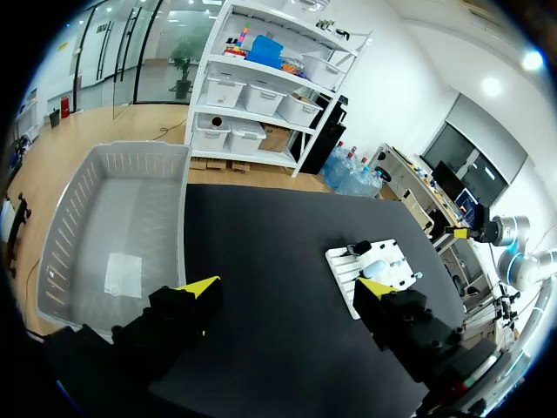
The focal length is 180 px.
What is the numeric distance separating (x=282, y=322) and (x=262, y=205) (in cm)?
24.2

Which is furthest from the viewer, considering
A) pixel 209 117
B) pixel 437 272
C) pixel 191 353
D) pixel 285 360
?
pixel 209 117

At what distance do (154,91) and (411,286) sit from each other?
141.66 inches

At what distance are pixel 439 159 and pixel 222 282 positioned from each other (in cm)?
345.5

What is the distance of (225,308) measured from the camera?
225mm

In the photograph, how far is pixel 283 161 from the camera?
181.3 centimetres

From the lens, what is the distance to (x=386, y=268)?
0.408m

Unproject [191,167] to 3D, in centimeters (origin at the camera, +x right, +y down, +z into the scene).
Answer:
(-86.1, -40.7, 146.3)

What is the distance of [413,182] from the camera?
8.268ft

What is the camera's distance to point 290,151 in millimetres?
2164

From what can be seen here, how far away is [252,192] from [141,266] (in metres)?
0.283

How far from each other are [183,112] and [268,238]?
2.812m

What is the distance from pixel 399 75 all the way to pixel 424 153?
1489 mm

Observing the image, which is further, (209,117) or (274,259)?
(209,117)

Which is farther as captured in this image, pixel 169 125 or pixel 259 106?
pixel 169 125

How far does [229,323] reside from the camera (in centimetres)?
21.1

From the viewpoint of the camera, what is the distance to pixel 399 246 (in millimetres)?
521

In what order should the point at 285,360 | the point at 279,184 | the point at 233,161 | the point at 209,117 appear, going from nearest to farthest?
the point at 285,360 → the point at 209,117 → the point at 233,161 → the point at 279,184

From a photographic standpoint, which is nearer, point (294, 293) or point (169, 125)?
point (294, 293)

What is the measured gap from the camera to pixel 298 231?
1.277ft

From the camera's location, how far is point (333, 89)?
1361 millimetres

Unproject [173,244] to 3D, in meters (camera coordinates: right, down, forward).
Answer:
(-0.182, 0.051, 0.250)

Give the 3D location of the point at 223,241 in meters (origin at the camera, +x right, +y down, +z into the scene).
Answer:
(-0.109, 0.049, 0.298)
